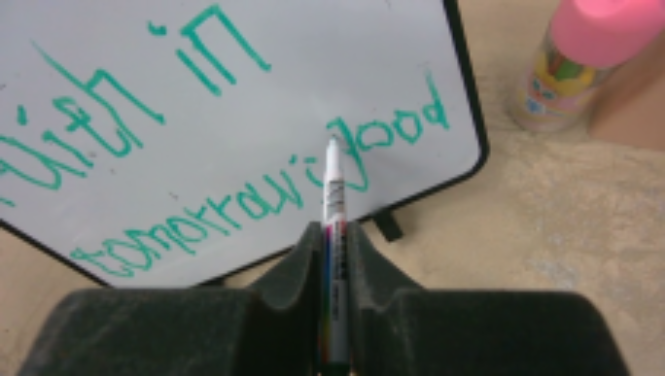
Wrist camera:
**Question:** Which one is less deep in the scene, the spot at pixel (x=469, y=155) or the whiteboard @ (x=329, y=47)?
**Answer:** the whiteboard @ (x=329, y=47)

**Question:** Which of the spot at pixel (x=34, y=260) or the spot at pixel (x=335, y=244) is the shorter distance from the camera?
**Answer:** the spot at pixel (x=335, y=244)

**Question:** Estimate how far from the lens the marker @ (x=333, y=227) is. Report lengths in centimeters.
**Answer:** 13.0 centimetres

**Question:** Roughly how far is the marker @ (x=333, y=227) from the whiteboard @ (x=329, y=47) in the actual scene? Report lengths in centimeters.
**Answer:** 9.0 centimetres

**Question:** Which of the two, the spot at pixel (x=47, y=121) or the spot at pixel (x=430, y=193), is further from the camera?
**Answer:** the spot at pixel (x=430, y=193)

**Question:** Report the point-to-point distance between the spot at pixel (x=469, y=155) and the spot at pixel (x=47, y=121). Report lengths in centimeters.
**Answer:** 23.7 centimetres

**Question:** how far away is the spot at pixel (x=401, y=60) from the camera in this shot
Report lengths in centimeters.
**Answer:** 17.2 centimetres

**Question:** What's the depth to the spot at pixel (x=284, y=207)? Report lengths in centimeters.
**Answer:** 22.8 centimetres

